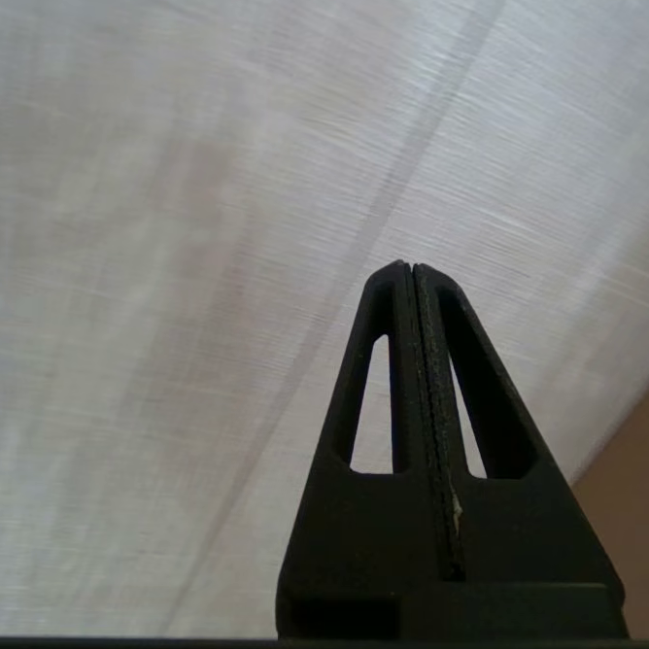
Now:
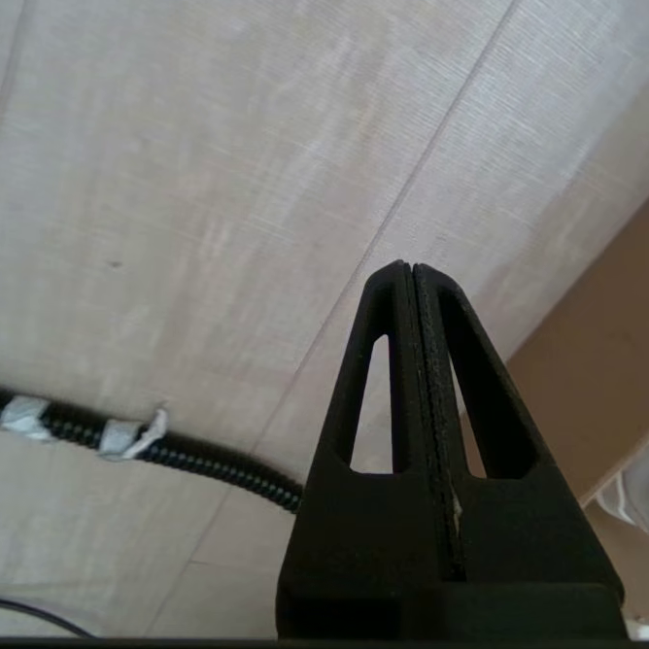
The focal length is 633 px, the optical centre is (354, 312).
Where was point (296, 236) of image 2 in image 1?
[145, 430]
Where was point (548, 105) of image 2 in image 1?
[549, 186]
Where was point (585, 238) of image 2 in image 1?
[612, 363]
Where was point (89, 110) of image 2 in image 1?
out of view
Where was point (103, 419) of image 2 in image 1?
out of view
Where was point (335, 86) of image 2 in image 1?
[160, 202]
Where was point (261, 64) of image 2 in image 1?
[3, 181]
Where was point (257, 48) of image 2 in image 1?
out of view
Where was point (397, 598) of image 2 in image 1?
on the gripper
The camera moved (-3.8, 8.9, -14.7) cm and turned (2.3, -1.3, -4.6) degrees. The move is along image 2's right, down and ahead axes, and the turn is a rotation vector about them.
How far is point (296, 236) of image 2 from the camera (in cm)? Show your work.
Same point in image 1: (145, 430)
Lens distortion: small
Corrected for the turn = (145, 430) rotated by (-2.3, 1.3, 4.6) degrees = (149, 439)
Disparity in y = 439 - 236 = 203 px
Pixels from centre = 439 - 312 = 127 px
Depth = (focal length * move down - pixels from centre * move ahead) / disparity = (633 * 8.9 - 127 * (-14.7)) / 203 = (5633.7 - (-1866.9)) / 203 = 7500.6 / 203 = 36.9 cm
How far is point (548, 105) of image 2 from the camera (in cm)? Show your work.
Same point in image 1: (549, 186)
Lens distortion: small
Corrected for the turn = (549, 186) rotated by (-2.3, 1.3, 4.6) degrees = (572, 228)
Disparity in y = 228 - 105 = 123 px
Pixels from centre = 228 - 312 = -84 px
Depth = (focal length * move down - pixels from centre * move ahead) / disparity = (633 * 8.9 - (-84) * (-14.7)) / 123 = (5633.7 - 1234.8) / 123 = 4398.9 / 123 = 35.8 cm
